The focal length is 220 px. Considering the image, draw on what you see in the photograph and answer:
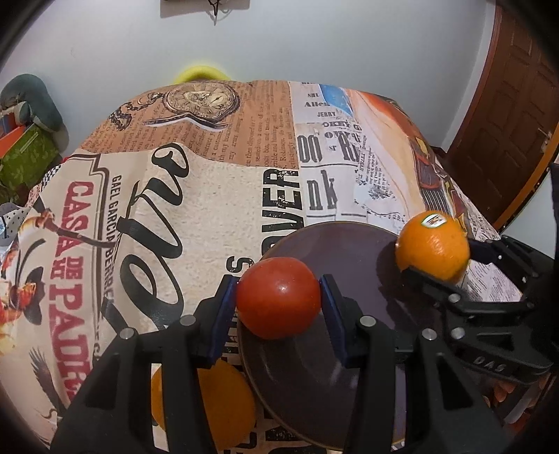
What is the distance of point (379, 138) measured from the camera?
0.966 feet

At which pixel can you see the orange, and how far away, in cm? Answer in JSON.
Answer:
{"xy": [433, 244], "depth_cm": 12.2}

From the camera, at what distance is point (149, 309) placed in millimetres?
129

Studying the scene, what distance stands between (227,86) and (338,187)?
0.28 meters

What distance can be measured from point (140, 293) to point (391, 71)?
1.55 meters

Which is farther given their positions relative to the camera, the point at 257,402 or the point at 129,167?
the point at 129,167

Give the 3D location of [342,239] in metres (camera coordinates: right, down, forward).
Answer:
(0.056, 0.013, 0.185)

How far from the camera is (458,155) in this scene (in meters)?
1.40

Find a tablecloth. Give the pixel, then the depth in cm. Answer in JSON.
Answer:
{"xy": [195, 195], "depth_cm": 20.3}

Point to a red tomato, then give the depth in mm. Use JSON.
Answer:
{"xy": [279, 297], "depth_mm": 98}

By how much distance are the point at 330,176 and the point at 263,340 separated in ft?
0.65

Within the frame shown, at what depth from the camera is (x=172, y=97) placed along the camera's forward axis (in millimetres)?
263

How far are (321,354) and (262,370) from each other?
0.04 metres

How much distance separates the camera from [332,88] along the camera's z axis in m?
0.36

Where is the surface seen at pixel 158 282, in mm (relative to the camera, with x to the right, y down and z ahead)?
(-95, 45, 144)

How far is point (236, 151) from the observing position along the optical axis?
0.26 m

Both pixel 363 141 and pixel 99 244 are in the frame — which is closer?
pixel 99 244

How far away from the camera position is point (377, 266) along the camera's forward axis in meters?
0.18

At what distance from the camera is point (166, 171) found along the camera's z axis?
0.19m

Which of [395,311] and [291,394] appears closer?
[291,394]

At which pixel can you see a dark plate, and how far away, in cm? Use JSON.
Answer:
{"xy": [349, 251], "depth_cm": 18.0}
